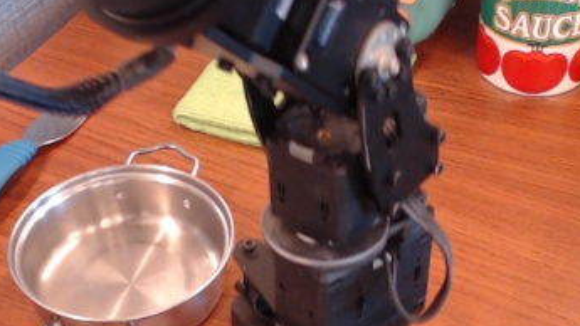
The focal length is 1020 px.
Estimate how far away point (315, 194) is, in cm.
29.5
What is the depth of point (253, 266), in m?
0.37
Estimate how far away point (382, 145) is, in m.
0.28
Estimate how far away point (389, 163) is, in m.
0.29
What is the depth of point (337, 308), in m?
0.32
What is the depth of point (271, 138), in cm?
29.3
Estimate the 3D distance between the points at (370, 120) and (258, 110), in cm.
4.4
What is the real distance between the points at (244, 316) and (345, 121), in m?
0.10
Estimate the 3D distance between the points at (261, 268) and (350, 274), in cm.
5.9
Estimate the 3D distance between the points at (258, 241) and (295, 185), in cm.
8.2
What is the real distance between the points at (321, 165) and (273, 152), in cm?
1.8
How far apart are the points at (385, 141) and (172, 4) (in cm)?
9.7
